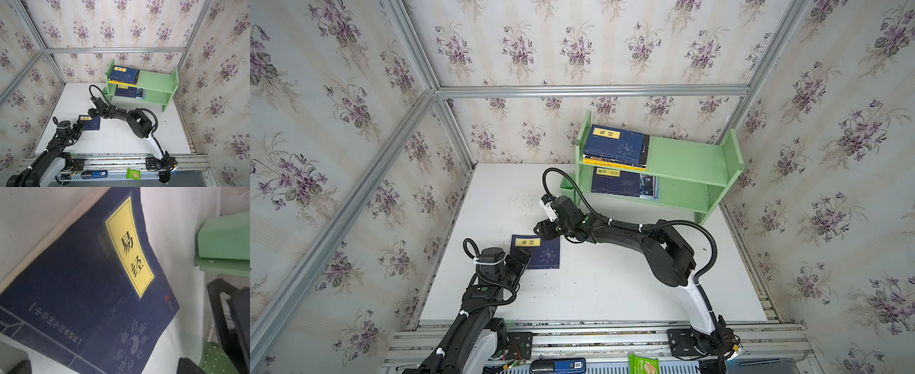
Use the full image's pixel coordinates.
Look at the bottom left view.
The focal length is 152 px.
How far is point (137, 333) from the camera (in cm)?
17.3
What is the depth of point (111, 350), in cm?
14.5
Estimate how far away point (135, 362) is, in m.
0.181
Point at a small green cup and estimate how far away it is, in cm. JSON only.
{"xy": [233, 234], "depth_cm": 25.7}
